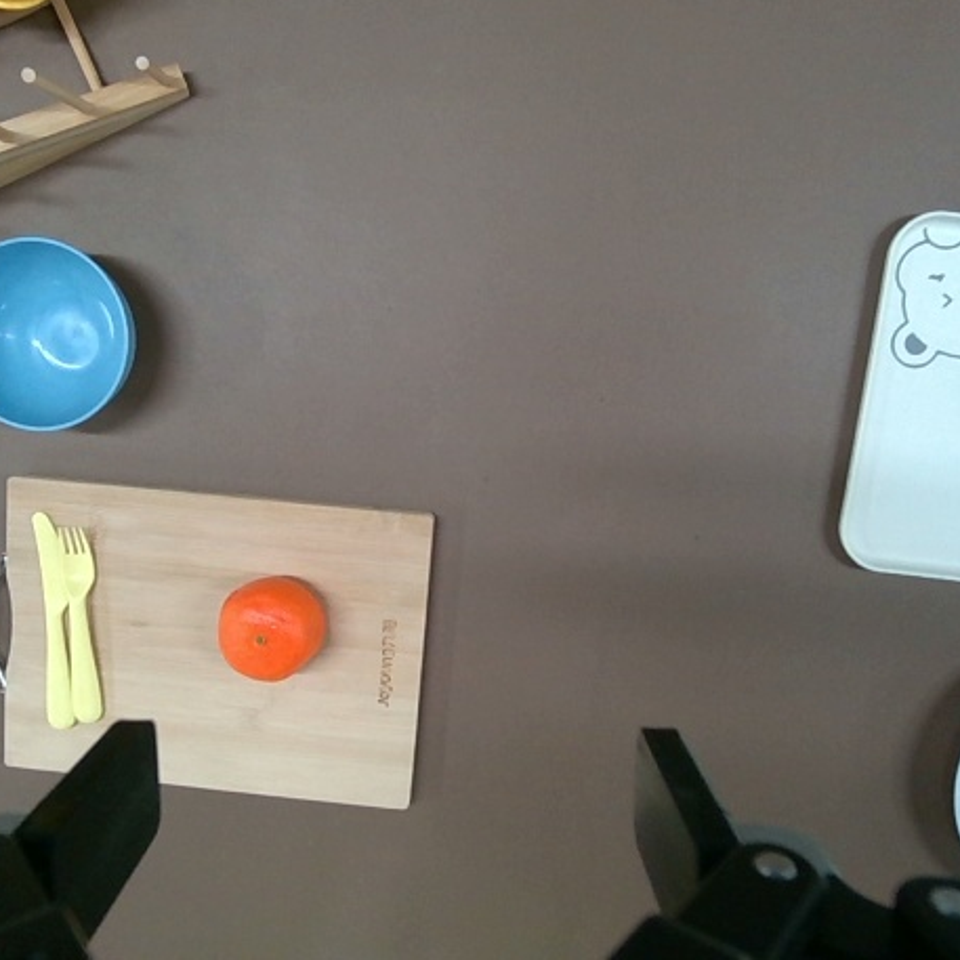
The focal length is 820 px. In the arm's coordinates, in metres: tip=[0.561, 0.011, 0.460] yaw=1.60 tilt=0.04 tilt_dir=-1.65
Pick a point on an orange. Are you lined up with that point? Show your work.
Orange: at (272, 618)
Where the gripper would land: (459, 495)
Offset right in the image ≈ -0.131 m
Offset up in the image ≈ -0.076 m
Image right, in the arm's axes = (cos(yaw), sin(yaw)) = (cos(1.60), sin(1.60)) = (-0.029, 1.000)
Image up, in the arm's axes = (-sin(yaw), cos(yaw)) = (-1.000, -0.029)
Move = offset right × image right + offset up × image up = -0.131 × (-0.029, 1.000) + (-0.076) × (-1.000, -0.029) = (0.080, -0.129) m
Target = tip + move = (0.561, 0.011) + (0.080, -0.129) = (0.641, -0.118) m
Distance to move = √(0.080² + (-0.129)²) = 0.152 m
Lined up (within 0.02 m)? 0.152 ≥ 0.02, so no
